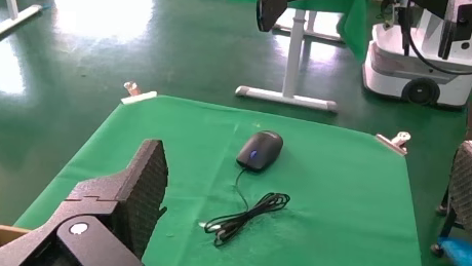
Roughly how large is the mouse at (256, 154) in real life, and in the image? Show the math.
Physical size ≈ 9.2 cm
Edge pixels: (243, 168), (277, 134)
Size in pixels = √((277 - 243)² + (168 - 134)²) = 48 px
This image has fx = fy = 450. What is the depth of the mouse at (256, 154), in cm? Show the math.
Distance = focal length · physical size / size in pixels = 450 · 9.2 / 48 = 86.2 cm
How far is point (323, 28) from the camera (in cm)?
314.8
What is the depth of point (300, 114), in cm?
230.6
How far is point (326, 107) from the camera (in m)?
2.355
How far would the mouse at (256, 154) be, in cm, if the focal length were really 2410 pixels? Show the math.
Distance = focal length · physical size / size in pixels = 2410 · 9.2 / 48 = 461.9 cm
